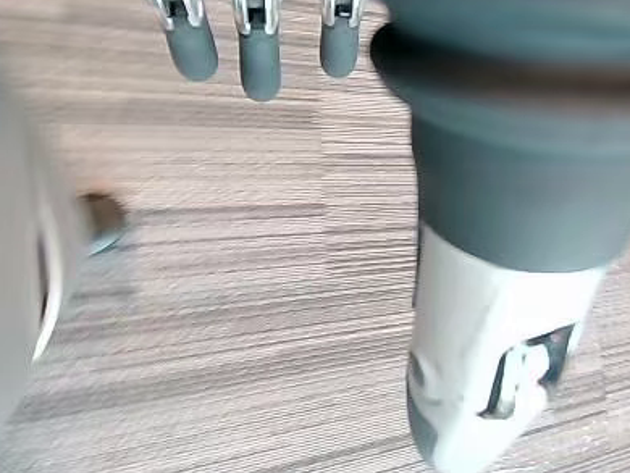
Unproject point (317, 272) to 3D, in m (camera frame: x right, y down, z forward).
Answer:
(0.003, 0.043, 0.629)

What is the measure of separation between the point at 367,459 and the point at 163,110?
1.646 feet

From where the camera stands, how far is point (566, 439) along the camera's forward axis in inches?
31.11

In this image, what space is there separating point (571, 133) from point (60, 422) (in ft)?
1.90

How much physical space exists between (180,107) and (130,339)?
26.4cm

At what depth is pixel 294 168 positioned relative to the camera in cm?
61.7

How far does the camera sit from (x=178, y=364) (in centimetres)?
56.2

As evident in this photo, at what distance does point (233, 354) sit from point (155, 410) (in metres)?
0.10

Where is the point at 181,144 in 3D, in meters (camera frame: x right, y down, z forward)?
(-0.155, -0.108, 0.561)

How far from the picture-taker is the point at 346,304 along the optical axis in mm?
645

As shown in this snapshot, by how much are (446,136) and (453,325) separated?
36mm

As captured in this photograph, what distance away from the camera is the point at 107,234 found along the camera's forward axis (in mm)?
526

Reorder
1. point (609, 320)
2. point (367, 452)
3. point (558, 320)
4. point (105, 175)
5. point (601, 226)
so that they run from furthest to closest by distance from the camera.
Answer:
point (609, 320) > point (367, 452) > point (105, 175) > point (558, 320) > point (601, 226)

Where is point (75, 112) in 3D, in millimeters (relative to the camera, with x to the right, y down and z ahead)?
(-256, -134, 515)

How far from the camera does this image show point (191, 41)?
0.16 m

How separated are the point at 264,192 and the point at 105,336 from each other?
0.23 metres

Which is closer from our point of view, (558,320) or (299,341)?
(558,320)

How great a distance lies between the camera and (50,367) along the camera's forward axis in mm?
512

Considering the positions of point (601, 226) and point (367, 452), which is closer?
point (601, 226)

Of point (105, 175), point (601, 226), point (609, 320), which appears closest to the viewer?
point (601, 226)

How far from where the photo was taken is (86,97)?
51.9 centimetres

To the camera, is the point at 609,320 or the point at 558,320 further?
the point at 609,320

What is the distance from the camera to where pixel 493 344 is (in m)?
0.08
